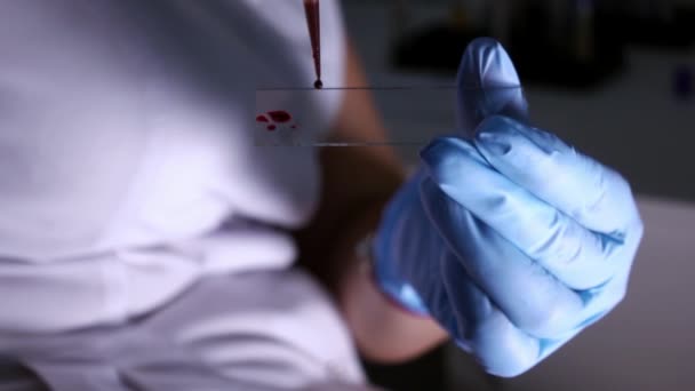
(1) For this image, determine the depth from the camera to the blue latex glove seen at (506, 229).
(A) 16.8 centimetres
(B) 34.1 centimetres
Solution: B
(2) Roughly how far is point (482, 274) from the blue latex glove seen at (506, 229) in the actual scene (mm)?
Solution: 18 millimetres
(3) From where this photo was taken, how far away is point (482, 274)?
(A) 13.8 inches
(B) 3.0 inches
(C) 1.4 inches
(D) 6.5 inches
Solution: A
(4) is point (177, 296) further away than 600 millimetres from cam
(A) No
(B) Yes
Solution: A
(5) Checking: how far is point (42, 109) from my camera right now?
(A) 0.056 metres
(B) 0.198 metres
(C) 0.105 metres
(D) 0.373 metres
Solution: D
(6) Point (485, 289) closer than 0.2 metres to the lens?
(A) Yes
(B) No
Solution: B
